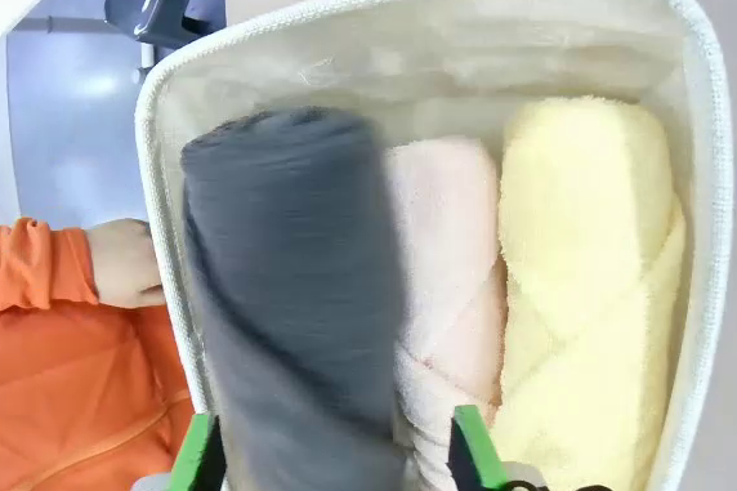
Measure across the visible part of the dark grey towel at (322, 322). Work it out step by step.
True size ≈ 9.2 cm
Opposite edges: (205, 341), (401, 310)
Size in pixels = √((401 − 205)² + (341 − 310)²) = 198 px
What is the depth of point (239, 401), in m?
0.221
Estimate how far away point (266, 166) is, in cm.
17.3
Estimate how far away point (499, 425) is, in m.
0.180
